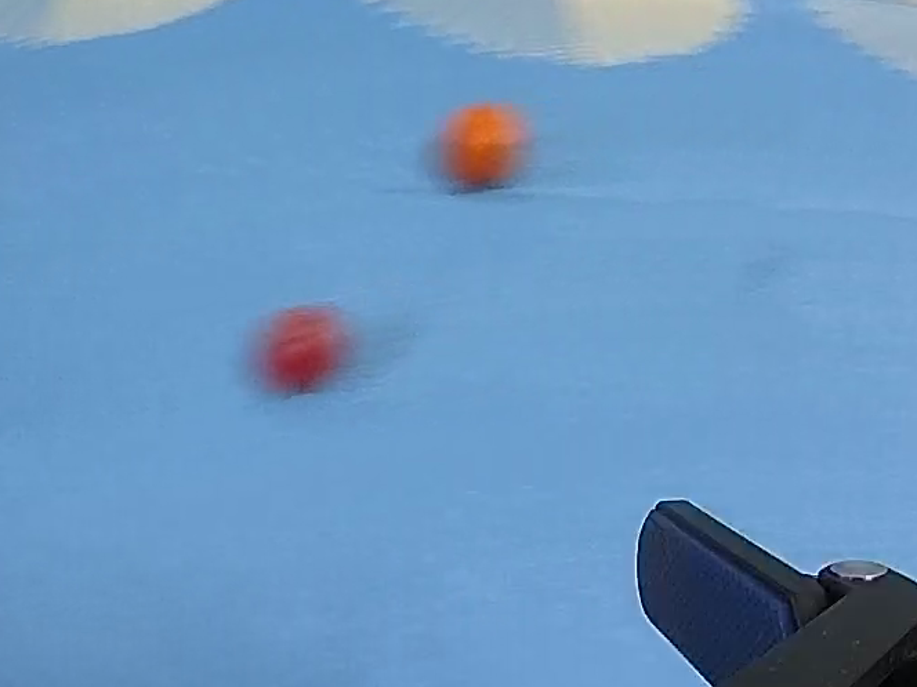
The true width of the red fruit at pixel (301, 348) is 31 mm.
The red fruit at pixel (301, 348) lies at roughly 365 mm from the camera.
